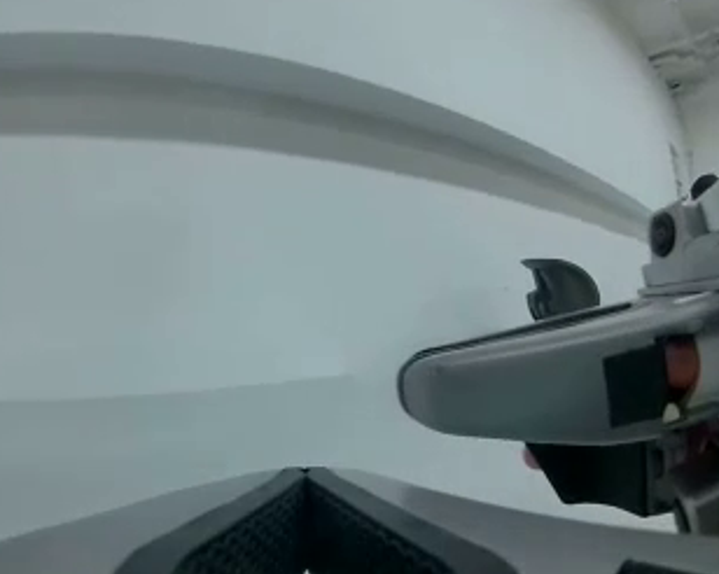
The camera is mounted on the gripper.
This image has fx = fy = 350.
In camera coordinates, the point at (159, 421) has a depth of 66.0 cm.
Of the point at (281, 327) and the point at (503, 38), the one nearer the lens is the point at (281, 327).
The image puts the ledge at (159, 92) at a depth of 69.6 cm.
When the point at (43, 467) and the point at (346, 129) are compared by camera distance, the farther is the point at (346, 129).
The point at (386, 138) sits 104.0 cm from the camera.
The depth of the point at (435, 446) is 110.6 cm.
